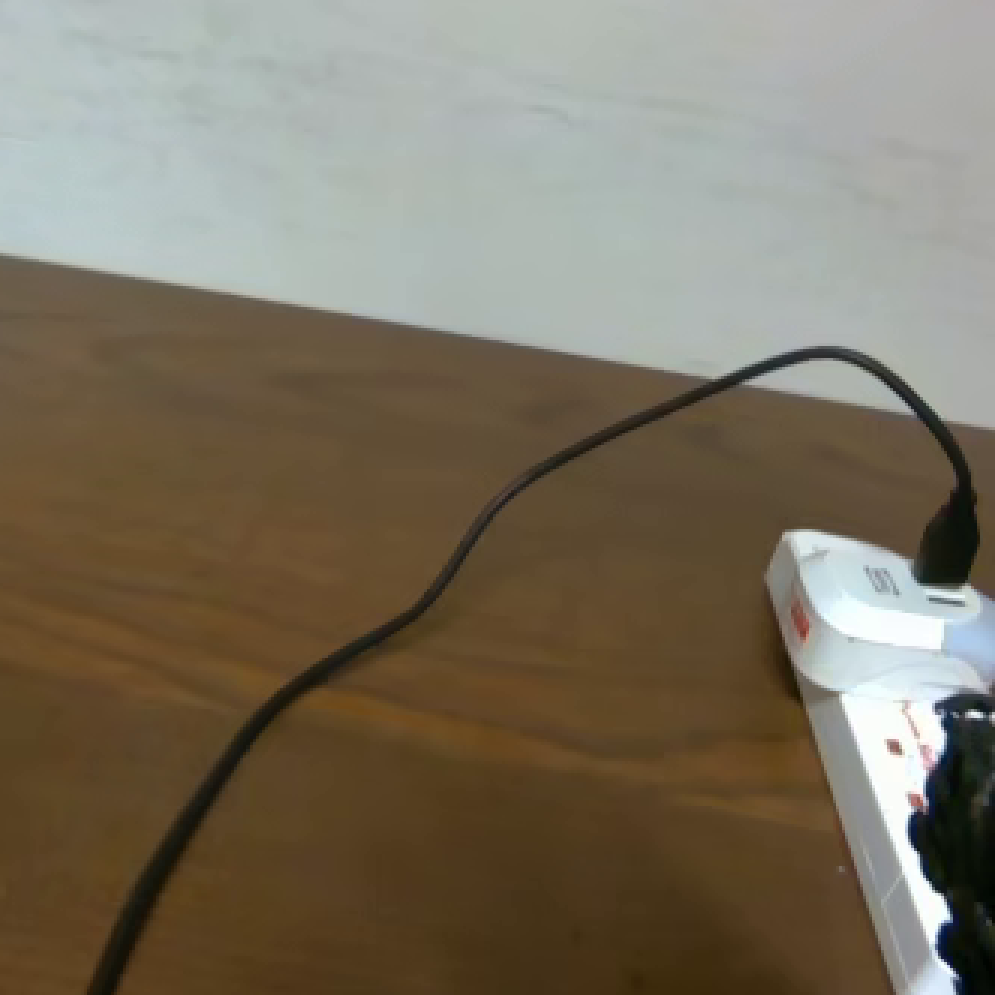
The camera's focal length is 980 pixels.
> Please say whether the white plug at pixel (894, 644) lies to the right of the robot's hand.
Yes.
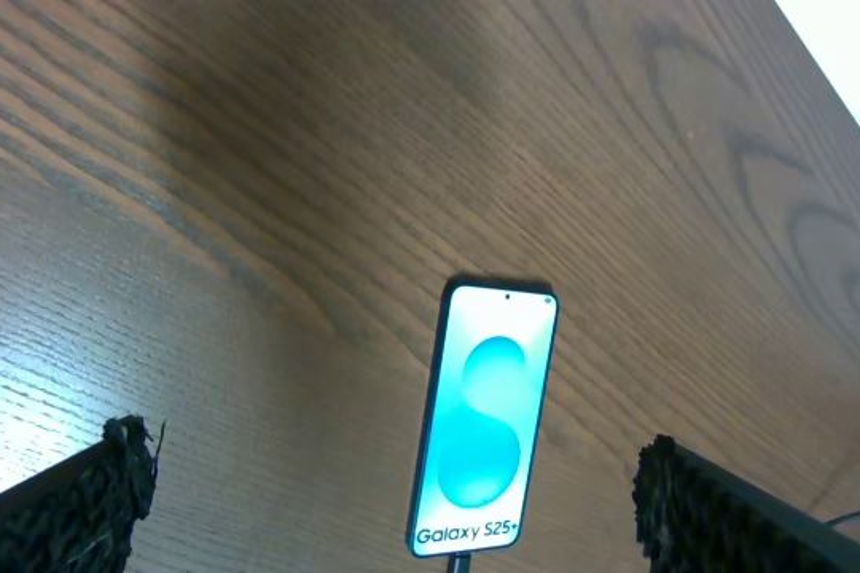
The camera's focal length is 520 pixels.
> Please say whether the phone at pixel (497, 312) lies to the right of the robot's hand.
Yes.
